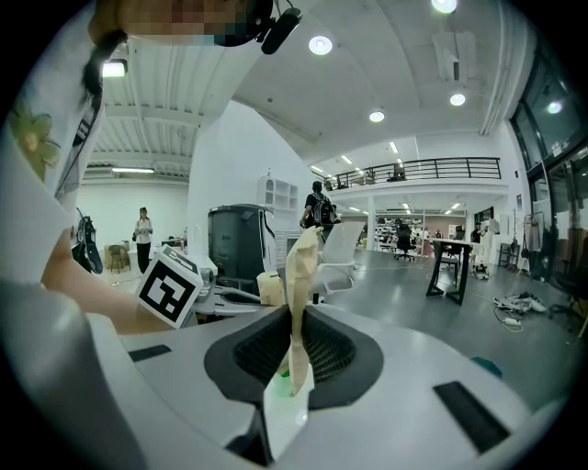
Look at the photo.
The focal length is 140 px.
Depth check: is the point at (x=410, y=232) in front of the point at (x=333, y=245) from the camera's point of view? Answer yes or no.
No.
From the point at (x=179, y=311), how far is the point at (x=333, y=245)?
4.2 feet.
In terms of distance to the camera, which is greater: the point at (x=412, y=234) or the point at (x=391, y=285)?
The point at (x=412, y=234).
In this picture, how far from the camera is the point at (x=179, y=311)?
0.4 feet.
